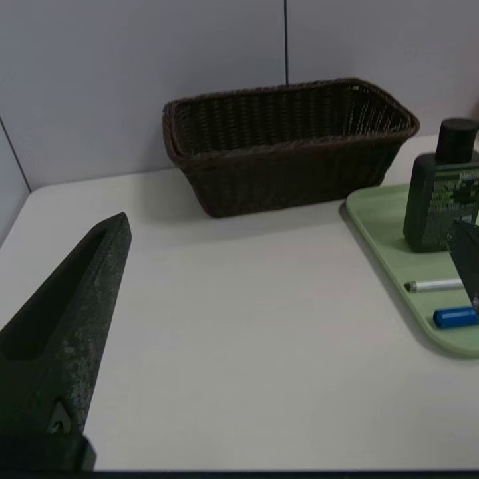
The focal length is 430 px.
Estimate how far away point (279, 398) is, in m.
0.328
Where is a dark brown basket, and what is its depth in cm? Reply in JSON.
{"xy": [280, 147], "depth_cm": 45.9}
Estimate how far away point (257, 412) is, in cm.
31.9
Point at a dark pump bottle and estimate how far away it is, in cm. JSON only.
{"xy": [449, 170], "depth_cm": 39.4}
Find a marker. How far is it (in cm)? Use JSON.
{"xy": [449, 317], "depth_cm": 36.0}
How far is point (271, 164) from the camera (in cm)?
47.7
